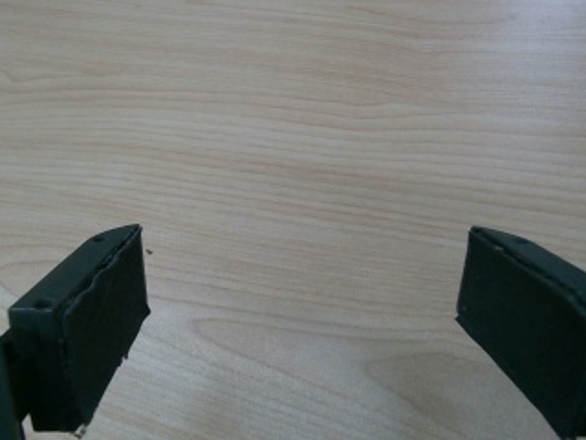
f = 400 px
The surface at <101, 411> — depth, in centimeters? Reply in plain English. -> The range from the camera to the surface at <101, 411> is 12.0 cm.
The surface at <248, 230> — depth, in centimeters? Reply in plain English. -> The range from the camera to the surface at <248, 230> is 15.8 cm.
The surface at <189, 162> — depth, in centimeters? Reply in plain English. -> The range from the camera to the surface at <189, 162> is 18.3 cm.
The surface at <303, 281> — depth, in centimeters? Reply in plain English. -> The range from the camera to the surface at <303, 281> is 14.4 cm.
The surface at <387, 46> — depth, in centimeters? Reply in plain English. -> The range from the camera to the surface at <387, 46> is 22.8 cm.
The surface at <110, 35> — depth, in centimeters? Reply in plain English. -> The range from the camera to the surface at <110, 35> is 25.7 cm.
